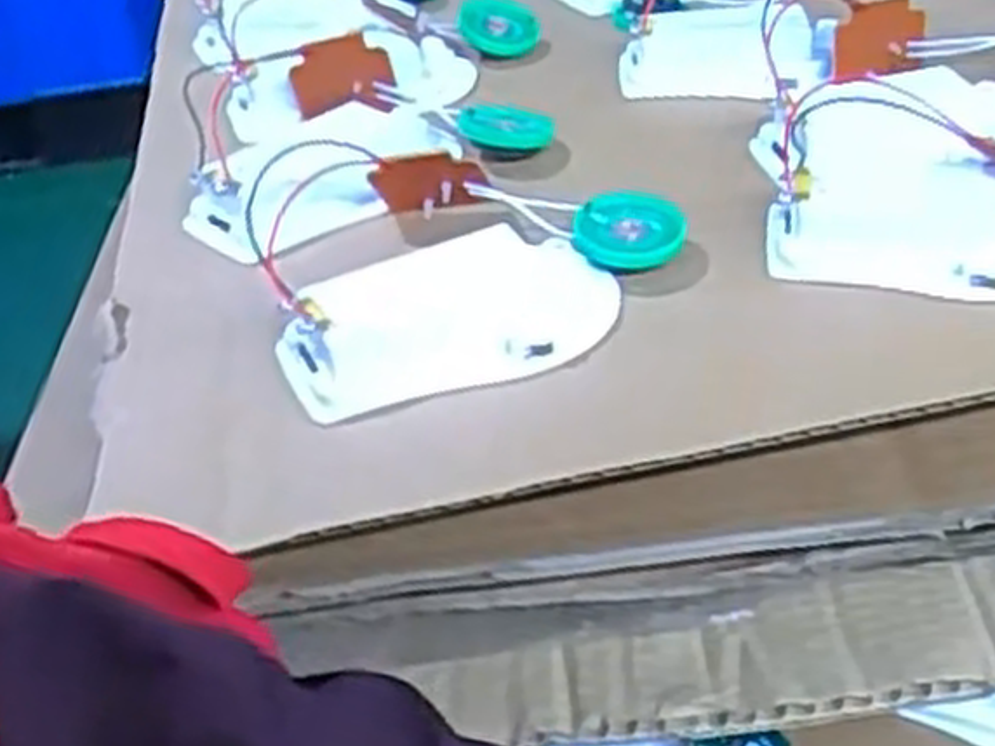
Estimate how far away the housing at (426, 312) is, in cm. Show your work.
Endpoints: (283, 375), (609, 272)
Real size ≈ 8.0 cm
Size in the image = √((609 - 283)² + (375 - 272)²) = 342 px
Focal length ≈ 1330 px
Depth = focal length · real size / size in the image = 1330 · 8.0 / 342 = 31.1 cm
